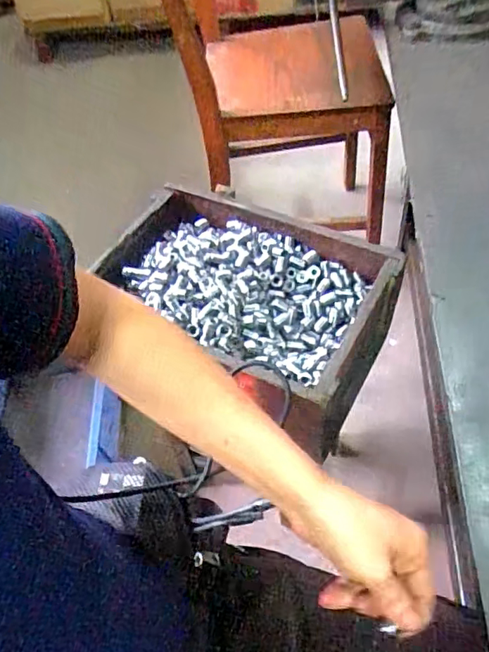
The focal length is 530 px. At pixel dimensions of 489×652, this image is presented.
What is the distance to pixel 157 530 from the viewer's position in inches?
17.96

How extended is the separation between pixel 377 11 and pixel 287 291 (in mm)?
590

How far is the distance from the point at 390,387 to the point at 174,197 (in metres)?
0.616

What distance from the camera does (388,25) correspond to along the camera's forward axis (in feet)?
3.143

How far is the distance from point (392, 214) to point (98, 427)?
0.916m

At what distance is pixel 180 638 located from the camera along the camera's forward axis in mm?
410

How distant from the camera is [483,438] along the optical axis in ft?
1.357

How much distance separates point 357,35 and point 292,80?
0.261 metres

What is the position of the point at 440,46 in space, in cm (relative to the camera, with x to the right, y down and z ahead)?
(30.6, -43.2, 83.9)

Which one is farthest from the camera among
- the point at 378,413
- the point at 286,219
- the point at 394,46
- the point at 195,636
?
the point at 378,413

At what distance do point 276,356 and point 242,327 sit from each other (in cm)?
5.4

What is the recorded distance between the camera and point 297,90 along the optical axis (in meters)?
1.226

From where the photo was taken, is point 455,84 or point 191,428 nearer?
point 191,428

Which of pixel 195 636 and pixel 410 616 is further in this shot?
pixel 195 636

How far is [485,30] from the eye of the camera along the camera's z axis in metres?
0.846

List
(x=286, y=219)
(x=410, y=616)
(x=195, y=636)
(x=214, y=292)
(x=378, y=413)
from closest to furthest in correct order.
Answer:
1. (x=410, y=616)
2. (x=195, y=636)
3. (x=214, y=292)
4. (x=286, y=219)
5. (x=378, y=413)

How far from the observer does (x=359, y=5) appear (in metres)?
0.950

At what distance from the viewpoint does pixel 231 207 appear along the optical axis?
73.1 centimetres

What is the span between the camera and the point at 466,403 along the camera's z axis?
1.426 feet

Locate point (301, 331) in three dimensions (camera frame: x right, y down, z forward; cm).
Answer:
(7.1, 1.0, 65.3)

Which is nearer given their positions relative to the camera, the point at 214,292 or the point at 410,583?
the point at 410,583

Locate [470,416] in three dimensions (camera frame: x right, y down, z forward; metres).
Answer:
(0.187, 0.076, 0.426)

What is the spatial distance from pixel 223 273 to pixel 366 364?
0.220m
